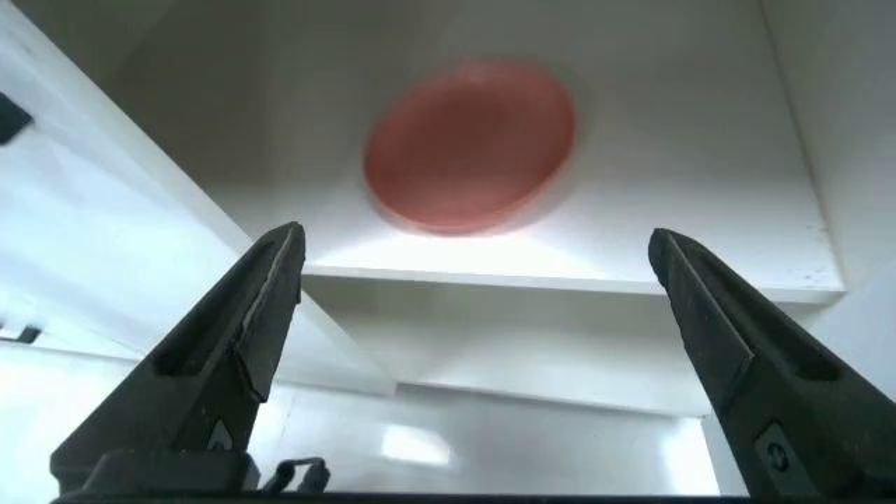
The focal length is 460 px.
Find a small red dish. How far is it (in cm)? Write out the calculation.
Location: (471, 140)
Opposite edges: (398, 216), (542, 71)
Size in pixels = √((542 − 398)² + (216 − 71)²) = 204 px
True size ≈ 17.0 cm
Depth = focal length × true size ÷ size in pixels = 460 × 17.0 ÷ 204 = 38.3 cm
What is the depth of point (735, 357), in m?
0.085
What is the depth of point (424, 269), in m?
0.335
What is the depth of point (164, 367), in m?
0.076
